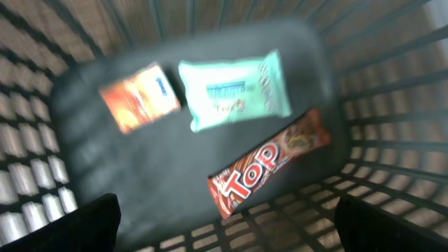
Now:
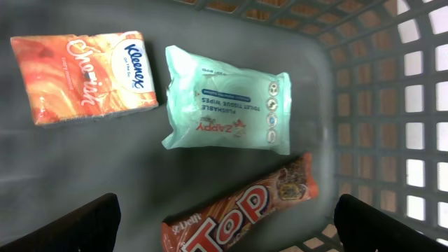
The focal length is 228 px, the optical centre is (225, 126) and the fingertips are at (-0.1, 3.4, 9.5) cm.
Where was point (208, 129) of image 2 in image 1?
[217, 111]
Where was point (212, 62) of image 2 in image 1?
[209, 66]
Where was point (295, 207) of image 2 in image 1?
[310, 154]
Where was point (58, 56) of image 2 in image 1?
[122, 94]
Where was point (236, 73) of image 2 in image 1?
[230, 68]
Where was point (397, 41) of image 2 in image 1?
out of view
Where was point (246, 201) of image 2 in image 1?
[261, 155]
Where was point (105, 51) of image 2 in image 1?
[142, 83]
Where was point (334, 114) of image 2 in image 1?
[331, 70]
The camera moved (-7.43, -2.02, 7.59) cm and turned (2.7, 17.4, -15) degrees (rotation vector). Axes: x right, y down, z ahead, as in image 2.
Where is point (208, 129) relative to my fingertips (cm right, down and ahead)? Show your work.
Same point in image 1: (217, 111)
Lens distortion: small
With the camera's turn undone = (217, 111) rotated by (-2.7, -17.4, 15) degrees = (149, 110)
Shift in x = 149 − 208 = -59 px
Pixels from centre = 149 − 225 = -76 px
Depth = (focal length × move right − pixels from centre × move ahead) / shift = (228 × (-7.43) − (-76) × 7.59) / (-59) = (-1694.04 − (-576.84)) / (-59) = -1117.2 / (-59) = 18.9 cm
Right of the camera = (x − centre x) × depth / focal length = (208 − 225) × 18.9 / 228 = -1.4 cm
Down from the camera = (y − centre y) × depth / focal length = (129 − 126) × 18.9 / 228 = 0.2 cm
From the fingertips = (right, down, depth) − fingertips = (-1.4, 0.2, 18.9) − (-0.1, 3.4, 9.5) = (-1.3, -3.2, 9.4) cm
If I closed now, would that point be between the fingertips? no
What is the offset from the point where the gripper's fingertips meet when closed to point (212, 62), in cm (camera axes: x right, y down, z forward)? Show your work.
Same point in image 1: (209, 66)
Lens distortion: small
With the camera's turn undone = (209, 66) rotated by (-2.7, -17.4, 15) degrees = (153, 63)
Shift in x = 153 − 212 = -59 px
Pixels from centre = 153 − 225 = -72 px
Depth = (focal length × move right − pixels from centre × move ahead) / shift = (228 × (-7.43) − (-72) × 7.59) / (-59) = (-1694.04 − (-546.48)) / (-59) = -1147.56 / (-59) = 19.5 cm
Right of the camera = (x − centre x) × depth / focal length = (212 − 225) × 19.5 / 228 = -1.1 cm
Down from the camera = (y − centre y) × depth / focal length = (62 − 126) × 19.5 / 228 = -5.5 cm
From the fingertips = (right, down, depth) − fingertips = (-1.1, -5.5, 19.5) − (-0.1, 3.4, 9.5) = (-1.0, -8.9, 10.0) cm
If I closed now, would that point be between the fingertips? no
